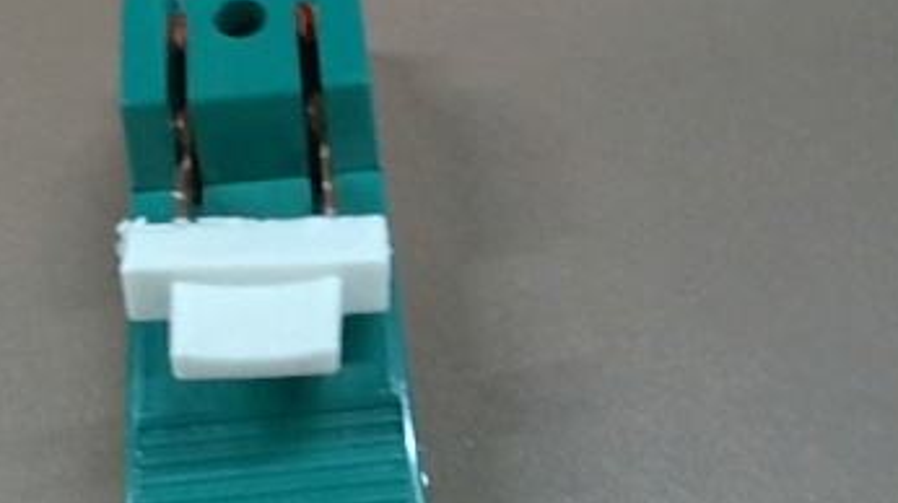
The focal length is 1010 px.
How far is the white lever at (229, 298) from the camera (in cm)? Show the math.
True size ≈ 3.7 cm
Edge pixels: (126, 300), (391, 295)
Apparent size = √((391 - 126)² + (300 - 295)²) = 265 px
Depth = focal length × true size / apparent size = 1010 × 3.7 / 265 = 14.1 cm
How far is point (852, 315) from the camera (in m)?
0.18
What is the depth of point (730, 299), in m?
0.19
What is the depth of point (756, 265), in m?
0.19
